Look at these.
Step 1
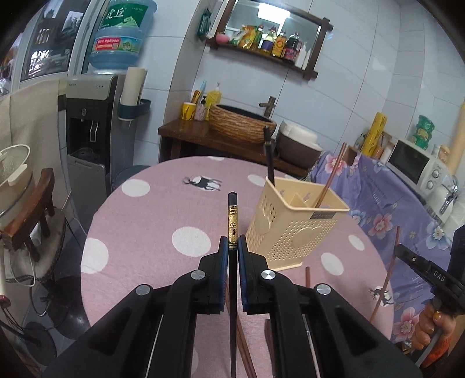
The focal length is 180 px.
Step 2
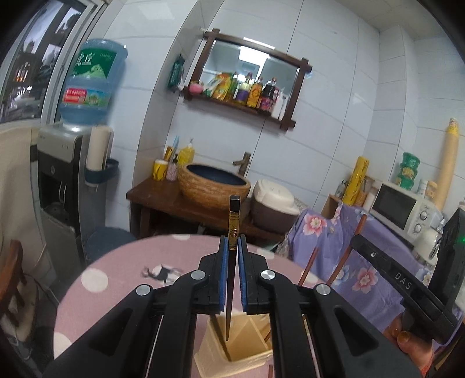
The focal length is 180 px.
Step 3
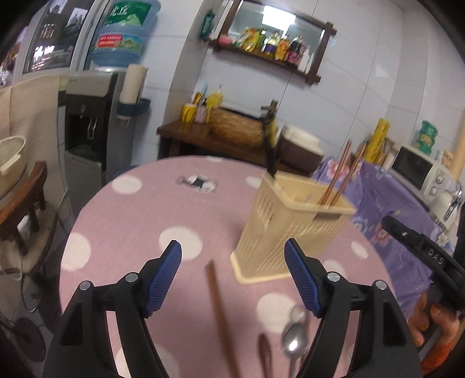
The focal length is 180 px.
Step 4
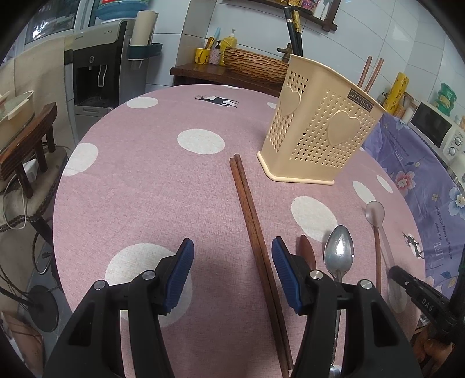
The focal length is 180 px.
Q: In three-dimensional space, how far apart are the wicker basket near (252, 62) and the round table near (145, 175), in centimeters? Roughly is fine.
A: 75 cm
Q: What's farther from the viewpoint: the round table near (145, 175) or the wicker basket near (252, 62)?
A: The wicker basket
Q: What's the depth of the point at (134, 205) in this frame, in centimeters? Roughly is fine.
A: 15 cm
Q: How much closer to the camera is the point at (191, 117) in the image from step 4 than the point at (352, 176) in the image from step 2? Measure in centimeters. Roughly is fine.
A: 75 cm
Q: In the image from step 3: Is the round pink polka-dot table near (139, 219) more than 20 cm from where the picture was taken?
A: Yes
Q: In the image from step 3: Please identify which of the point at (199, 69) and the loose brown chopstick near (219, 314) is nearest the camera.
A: The loose brown chopstick near (219, 314)
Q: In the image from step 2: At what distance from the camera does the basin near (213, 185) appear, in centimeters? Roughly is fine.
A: 78 cm
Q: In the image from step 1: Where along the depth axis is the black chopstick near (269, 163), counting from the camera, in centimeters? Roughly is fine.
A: 23 cm
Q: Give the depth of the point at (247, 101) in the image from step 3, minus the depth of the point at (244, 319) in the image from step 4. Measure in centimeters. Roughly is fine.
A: 97 cm
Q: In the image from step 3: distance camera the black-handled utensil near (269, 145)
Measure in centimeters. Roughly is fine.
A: 20 cm
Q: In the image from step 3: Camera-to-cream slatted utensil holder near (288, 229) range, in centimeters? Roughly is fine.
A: 19 cm
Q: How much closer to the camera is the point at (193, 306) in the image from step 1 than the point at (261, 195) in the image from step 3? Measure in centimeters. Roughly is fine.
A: 16 cm
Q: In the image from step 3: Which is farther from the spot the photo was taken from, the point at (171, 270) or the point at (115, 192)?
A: The point at (115, 192)
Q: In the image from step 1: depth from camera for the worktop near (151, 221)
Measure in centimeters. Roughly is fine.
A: 31 cm
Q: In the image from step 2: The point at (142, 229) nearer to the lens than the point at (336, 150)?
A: Yes
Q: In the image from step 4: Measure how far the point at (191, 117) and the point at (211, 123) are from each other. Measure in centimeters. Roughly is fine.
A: 4 cm
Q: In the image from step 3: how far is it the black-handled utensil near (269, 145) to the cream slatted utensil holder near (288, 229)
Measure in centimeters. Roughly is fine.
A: 10 cm
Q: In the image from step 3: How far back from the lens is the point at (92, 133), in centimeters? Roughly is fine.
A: 58 cm
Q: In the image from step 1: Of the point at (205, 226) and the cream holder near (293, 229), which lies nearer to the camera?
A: The cream holder near (293, 229)
